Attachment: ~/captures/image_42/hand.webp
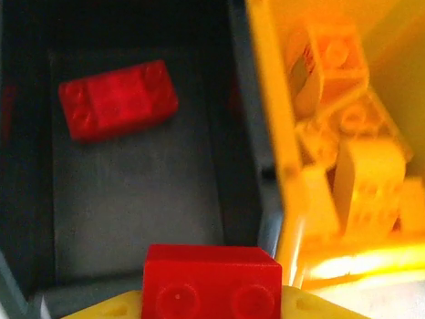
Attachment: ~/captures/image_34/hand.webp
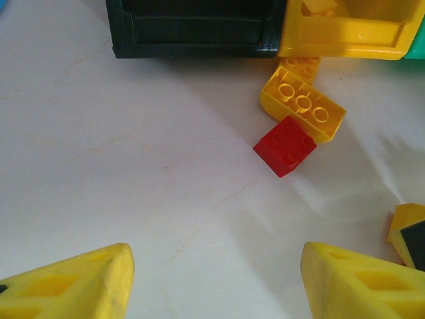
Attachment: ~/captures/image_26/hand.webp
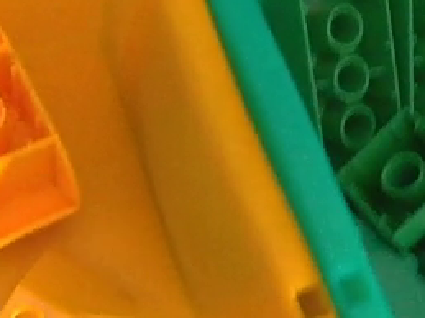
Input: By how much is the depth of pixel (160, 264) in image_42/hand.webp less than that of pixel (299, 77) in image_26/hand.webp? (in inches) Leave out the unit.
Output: 5.2
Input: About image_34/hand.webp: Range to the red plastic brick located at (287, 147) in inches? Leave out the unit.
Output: 7.3
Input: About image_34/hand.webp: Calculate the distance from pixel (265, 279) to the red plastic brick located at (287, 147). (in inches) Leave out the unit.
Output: 3.6
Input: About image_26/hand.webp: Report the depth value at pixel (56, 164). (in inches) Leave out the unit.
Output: 7.0
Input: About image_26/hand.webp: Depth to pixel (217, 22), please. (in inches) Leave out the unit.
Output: 6.1
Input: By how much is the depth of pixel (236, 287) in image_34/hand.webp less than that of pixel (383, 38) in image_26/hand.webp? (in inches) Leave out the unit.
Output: 1.7
